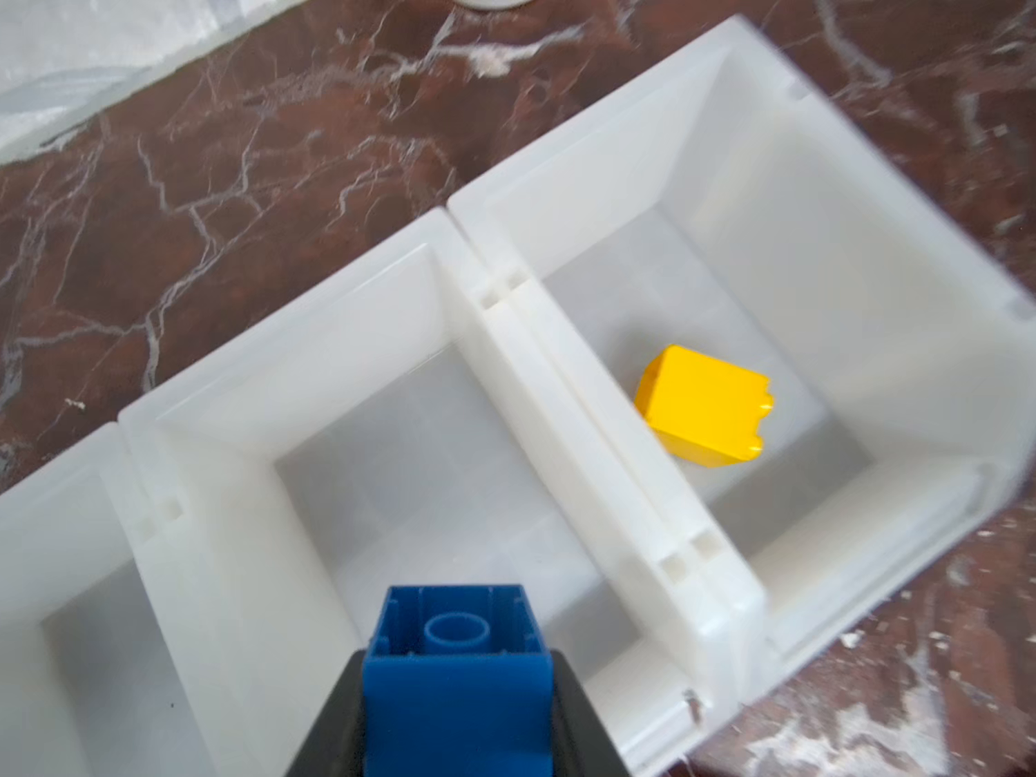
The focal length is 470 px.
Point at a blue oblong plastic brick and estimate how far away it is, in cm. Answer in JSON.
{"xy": [457, 663], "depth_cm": 7.9}
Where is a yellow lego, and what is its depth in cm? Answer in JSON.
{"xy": [706, 401], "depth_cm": 17.4}
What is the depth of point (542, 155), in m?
0.152
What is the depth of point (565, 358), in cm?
13.7
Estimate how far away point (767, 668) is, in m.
0.146
